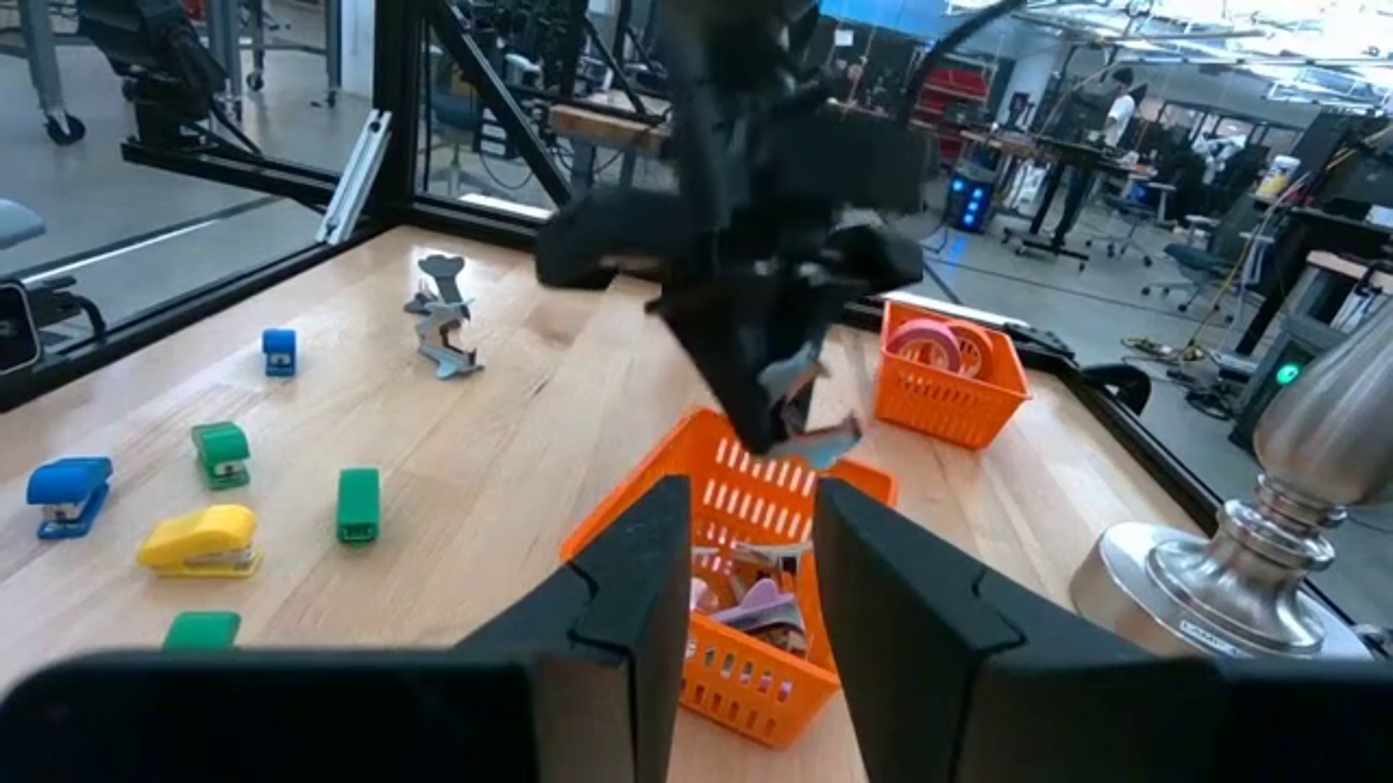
* **the yellow stapler seen at [196, 544] real-world length:** 38 millimeters
* **width (the yellow stapler seen at [196, 544]):** 26 millimeters
* **nearest pick (the pink tape roll seen at [921, 340], the yellow stapler seen at [196, 544]):** the yellow stapler
